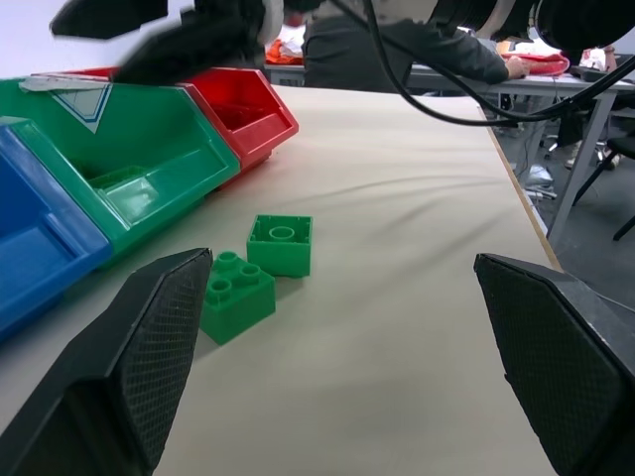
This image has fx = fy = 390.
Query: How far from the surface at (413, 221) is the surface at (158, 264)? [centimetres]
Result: about 21.3 cm
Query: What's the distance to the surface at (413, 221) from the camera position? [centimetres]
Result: about 27.0 cm
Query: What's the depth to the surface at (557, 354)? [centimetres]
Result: about 6.9 cm
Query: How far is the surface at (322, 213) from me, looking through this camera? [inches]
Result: about 10.9 in
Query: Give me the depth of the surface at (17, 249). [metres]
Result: about 0.146 m
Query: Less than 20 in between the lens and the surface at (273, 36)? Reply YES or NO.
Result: YES
